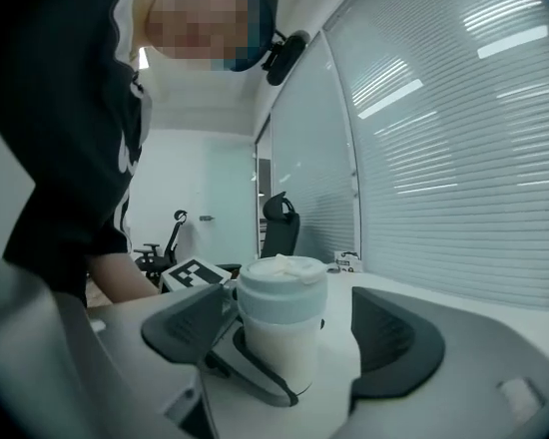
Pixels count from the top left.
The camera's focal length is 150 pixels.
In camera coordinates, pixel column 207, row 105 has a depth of 2.19 meters.
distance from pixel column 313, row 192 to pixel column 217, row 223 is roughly 1.82 meters
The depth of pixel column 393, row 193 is 0.44 meters.
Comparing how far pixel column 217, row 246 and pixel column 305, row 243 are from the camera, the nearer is pixel column 305, row 243.
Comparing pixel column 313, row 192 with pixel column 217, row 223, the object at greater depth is pixel column 217, row 223.
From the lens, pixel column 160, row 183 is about 2.01 meters away.
